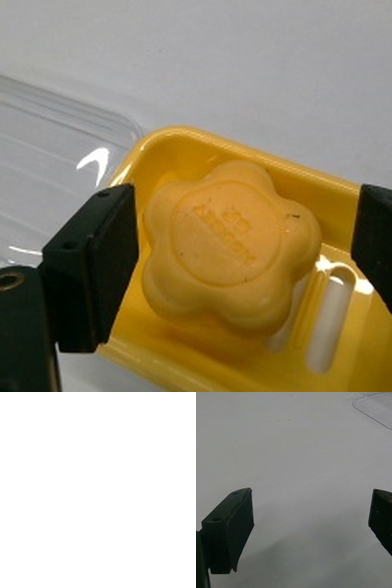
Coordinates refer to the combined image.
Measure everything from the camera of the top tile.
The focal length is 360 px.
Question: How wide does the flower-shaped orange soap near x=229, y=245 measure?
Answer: Around 2.3in.

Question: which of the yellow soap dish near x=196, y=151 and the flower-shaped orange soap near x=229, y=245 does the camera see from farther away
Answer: The yellow soap dish.

